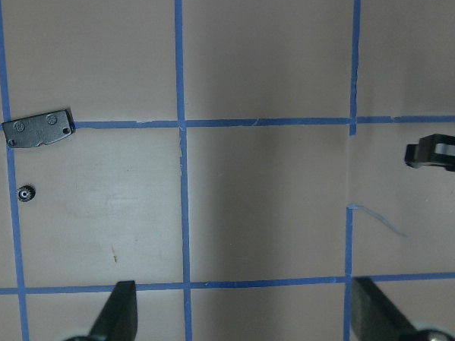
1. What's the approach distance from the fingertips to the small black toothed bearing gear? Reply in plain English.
The remaining forward travel before the fingers are even with the small black toothed bearing gear is 32.3 cm.
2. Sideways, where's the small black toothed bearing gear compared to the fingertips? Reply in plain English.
The left/right displacement of the small black toothed bearing gear relative to the tool tip is 27.3 cm left.
